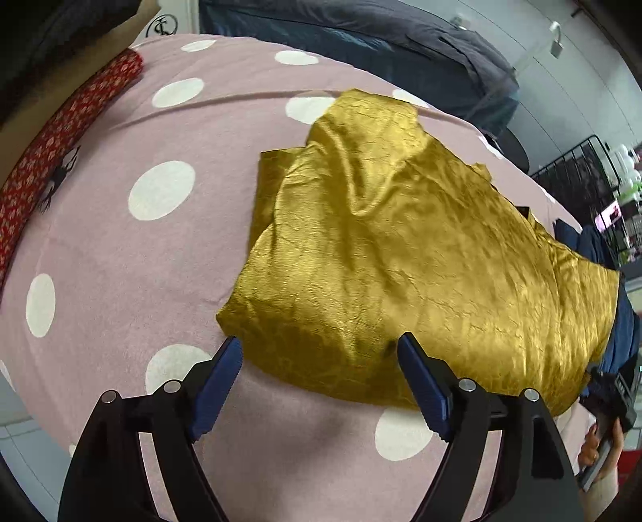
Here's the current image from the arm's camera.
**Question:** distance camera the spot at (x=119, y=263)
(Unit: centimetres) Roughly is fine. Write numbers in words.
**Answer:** Twenty-two centimetres

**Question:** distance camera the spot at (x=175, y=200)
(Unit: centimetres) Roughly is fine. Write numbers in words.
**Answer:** Twenty-six centimetres

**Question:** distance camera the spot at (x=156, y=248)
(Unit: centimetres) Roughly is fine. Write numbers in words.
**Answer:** Twenty-four centimetres

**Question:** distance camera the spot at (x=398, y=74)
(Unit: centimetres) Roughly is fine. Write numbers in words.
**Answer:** Seventy centimetres

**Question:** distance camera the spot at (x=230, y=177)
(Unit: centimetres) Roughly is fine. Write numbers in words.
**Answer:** Twenty-eight centimetres

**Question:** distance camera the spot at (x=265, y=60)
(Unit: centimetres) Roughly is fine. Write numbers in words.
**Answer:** Thirty-seven centimetres

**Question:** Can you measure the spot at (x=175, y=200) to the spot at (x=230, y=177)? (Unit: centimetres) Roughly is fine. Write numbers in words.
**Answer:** Eight centimetres

